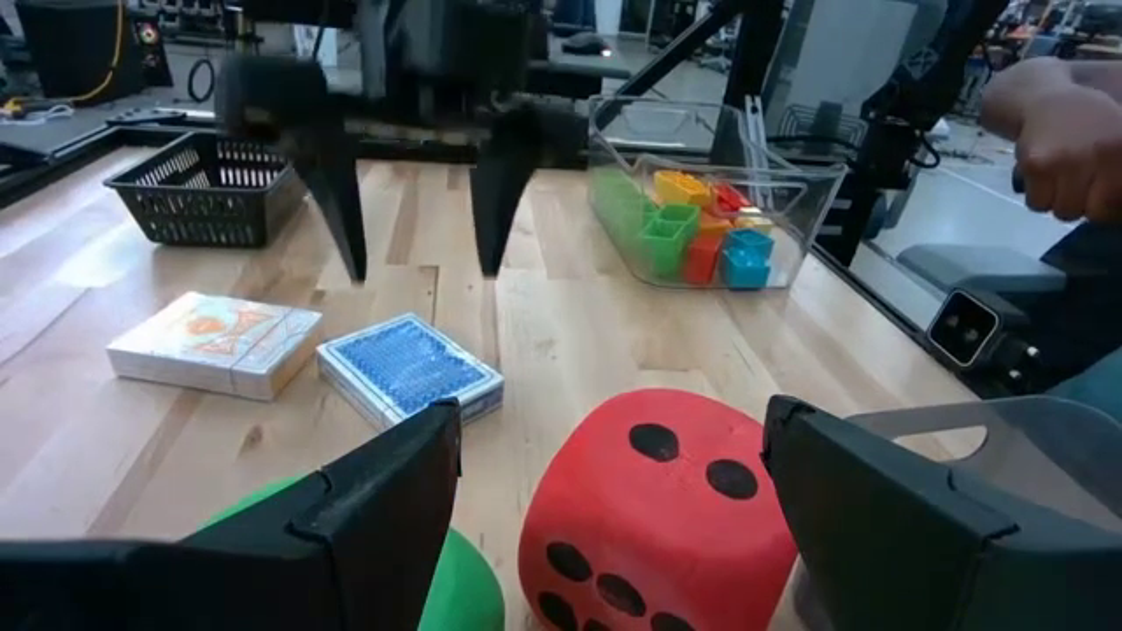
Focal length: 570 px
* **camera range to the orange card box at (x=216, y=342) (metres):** 0.317
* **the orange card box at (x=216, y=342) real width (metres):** 0.097
